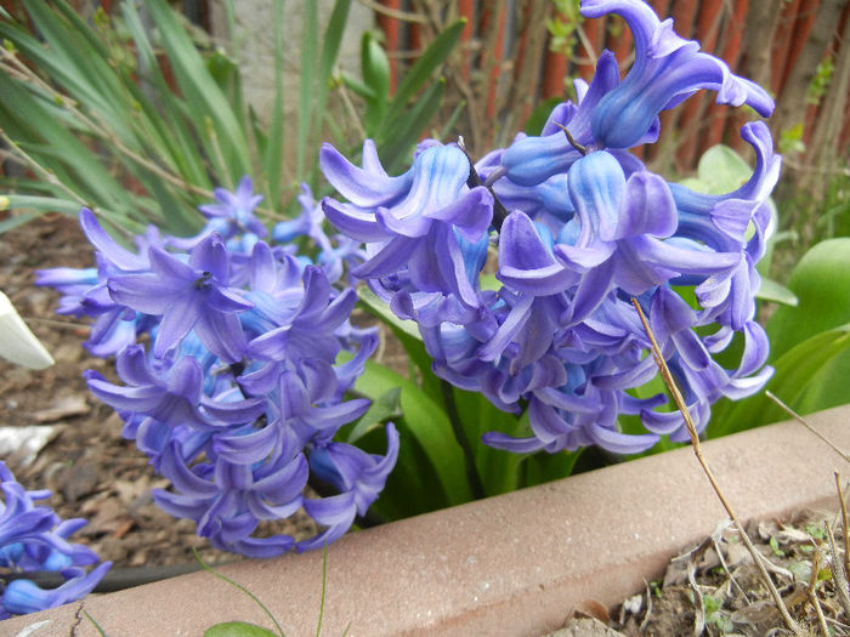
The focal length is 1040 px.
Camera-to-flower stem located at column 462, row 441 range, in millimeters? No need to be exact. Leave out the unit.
337
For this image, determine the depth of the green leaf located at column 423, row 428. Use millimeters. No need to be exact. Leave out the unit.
357
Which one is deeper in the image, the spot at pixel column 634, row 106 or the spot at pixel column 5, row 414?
spot at pixel column 5, row 414
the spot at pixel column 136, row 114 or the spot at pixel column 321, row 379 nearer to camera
spot at pixel column 321, row 379
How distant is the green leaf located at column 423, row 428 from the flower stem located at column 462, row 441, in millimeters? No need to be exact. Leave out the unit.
23
